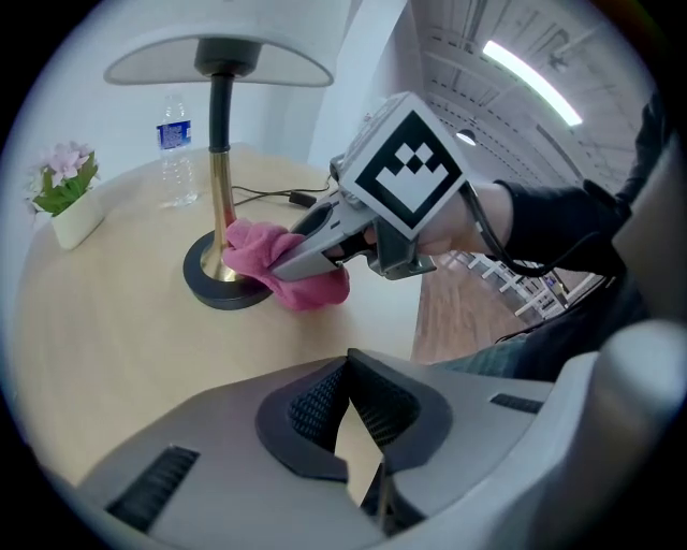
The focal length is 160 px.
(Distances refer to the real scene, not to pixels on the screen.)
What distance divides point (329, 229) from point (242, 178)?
425 mm

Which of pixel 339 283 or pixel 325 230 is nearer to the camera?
pixel 325 230

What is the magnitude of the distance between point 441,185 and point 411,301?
217 millimetres

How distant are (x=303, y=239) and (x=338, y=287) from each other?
0.235 ft

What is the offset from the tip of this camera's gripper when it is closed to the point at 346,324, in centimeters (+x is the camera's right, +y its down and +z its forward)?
(-0.5, 1.5, 9.1)

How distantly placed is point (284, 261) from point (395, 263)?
10.0cm

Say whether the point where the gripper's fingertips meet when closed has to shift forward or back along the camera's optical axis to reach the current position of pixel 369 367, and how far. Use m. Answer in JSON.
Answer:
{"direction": "back", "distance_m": 0.029}

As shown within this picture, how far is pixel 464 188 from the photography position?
10.7 centimetres

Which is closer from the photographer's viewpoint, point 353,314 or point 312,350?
point 312,350

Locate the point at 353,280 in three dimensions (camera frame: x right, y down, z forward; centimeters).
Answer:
(1.5, 1.5, 25.5)

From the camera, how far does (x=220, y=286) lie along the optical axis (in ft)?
0.51

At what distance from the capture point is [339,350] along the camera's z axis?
17.5 centimetres

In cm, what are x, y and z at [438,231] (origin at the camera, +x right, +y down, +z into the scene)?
(8.3, -3.5, 12.8)

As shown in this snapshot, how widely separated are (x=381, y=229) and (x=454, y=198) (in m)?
0.07

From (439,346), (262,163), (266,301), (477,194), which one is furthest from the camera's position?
(439,346)

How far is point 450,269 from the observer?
214.9 cm

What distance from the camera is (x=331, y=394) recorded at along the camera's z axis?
7.9cm

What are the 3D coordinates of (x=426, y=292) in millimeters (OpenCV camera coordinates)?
(886, 225, 1617)

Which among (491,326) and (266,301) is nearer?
(266,301)

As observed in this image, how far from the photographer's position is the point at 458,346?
1.26 m

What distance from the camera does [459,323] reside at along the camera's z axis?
1.46 metres

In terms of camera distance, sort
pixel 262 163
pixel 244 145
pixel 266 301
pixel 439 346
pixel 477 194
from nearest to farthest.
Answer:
pixel 477 194 → pixel 266 301 → pixel 262 163 → pixel 244 145 → pixel 439 346

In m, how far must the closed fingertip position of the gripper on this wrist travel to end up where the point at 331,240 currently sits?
0.08

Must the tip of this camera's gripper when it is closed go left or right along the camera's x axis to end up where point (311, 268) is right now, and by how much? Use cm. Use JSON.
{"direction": "left", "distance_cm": 3.8}

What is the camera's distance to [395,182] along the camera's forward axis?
0.279 ft

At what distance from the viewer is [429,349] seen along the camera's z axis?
45.66 inches

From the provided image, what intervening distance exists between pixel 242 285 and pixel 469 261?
135.10 inches
